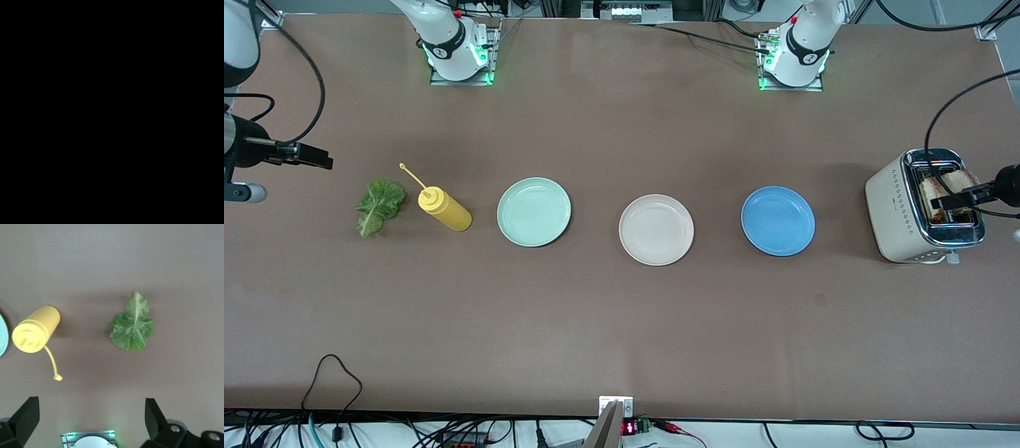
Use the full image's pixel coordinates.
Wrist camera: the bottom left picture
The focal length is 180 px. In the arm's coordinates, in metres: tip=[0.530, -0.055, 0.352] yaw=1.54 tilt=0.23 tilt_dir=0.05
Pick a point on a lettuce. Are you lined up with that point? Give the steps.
Lettuce: at (132, 325)
Going straight down, the gripper lands at: (97, 314)
Offset right in the image ~ 0.094 m
Offset up in the image ~ -0.030 m
Image right, in the arm's axes = (cos(yaw), sin(yaw)) = (cos(1.54), sin(1.54)) = (0.031, 1.000)
Image up, in the arm's axes = (-sin(yaw), cos(yaw)) = (-1.000, 0.031)
Move = offset right * image right + offset up * image up = 0.094 * (0.031, 1.000) + (-0.030) * (-1.000, 0.031) = (0.033, 0.093) m
Goal = tip + move = (0.530, -0.055) + (0.033, 0.093) = (0.563, 0.038) m
Length of the move = sqrt(0.033**2 + 0.093**2) = 0.099 m
Lined up (within 0.02 m)? 0.099 >= 0.02, so no
